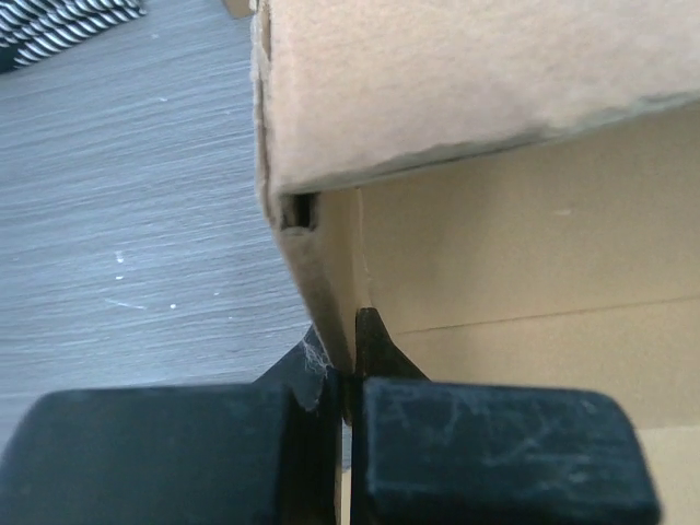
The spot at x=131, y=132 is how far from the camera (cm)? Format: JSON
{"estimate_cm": 37.4}
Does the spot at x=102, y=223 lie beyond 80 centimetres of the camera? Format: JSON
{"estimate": false}
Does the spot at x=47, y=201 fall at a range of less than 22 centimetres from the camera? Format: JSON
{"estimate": false}
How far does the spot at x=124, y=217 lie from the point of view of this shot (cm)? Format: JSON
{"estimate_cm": 35.4}
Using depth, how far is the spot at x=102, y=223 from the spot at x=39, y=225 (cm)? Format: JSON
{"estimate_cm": 6.2}
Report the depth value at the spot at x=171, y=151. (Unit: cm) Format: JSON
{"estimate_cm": 36.2}
